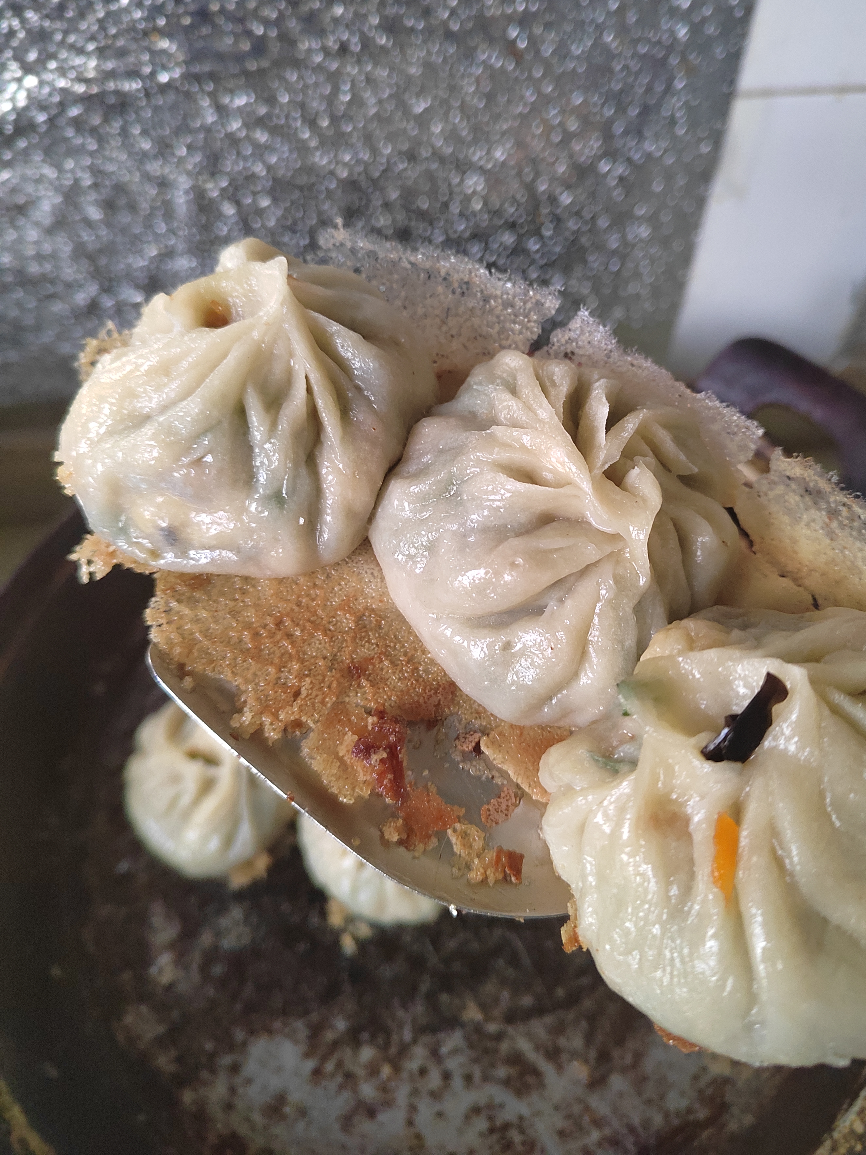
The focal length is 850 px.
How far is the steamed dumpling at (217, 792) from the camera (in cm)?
31.4
